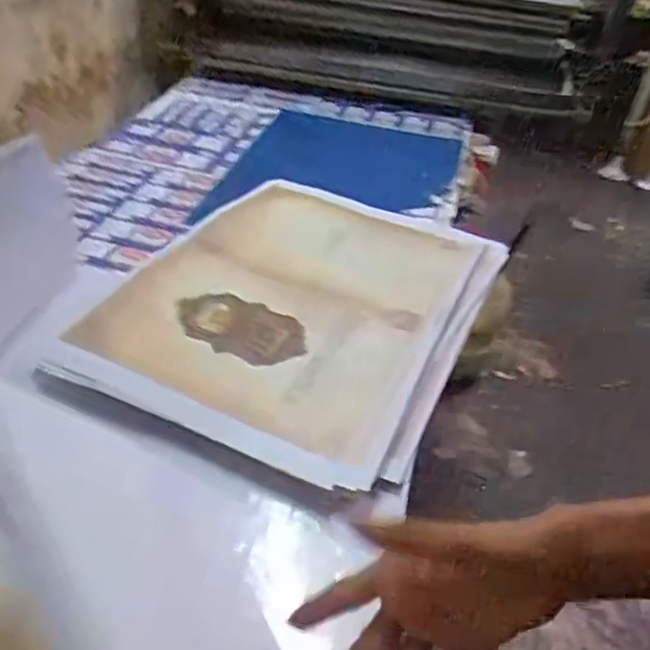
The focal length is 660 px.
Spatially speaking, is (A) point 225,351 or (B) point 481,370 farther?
(B) point 481,370

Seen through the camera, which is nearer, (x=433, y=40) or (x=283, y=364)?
(x=283, y=364)

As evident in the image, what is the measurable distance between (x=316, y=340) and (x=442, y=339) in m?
0.132

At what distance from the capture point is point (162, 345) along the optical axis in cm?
64.0

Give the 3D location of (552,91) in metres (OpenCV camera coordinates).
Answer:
(0.455, -0.468, 1.326)

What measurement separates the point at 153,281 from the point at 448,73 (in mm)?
869

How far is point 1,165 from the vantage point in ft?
2.499

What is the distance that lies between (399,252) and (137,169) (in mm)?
448

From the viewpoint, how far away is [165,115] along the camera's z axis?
1.203m

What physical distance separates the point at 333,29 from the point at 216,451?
1177 mm

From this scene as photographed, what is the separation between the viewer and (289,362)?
64.6cm

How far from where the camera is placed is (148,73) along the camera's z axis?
4.644 ft

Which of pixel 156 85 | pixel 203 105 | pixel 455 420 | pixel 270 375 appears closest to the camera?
pixel 270 375

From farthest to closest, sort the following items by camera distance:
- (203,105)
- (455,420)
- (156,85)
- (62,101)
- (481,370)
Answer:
(481,370)
(455,420)
(156,85)
(203,105)
(62,101)

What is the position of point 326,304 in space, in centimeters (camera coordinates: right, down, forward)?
(0.1, -2.1, 70.6)

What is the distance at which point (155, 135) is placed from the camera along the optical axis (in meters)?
1.126

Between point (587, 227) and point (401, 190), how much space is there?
4.710ft

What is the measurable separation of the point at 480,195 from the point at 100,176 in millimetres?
1801

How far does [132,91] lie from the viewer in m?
1.449

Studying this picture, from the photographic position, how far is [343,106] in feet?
4.362

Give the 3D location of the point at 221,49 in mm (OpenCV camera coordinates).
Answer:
(-210, -563, 1351)

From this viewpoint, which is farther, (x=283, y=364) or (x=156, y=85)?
(x=156, y=85)

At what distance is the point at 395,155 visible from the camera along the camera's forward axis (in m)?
1.395
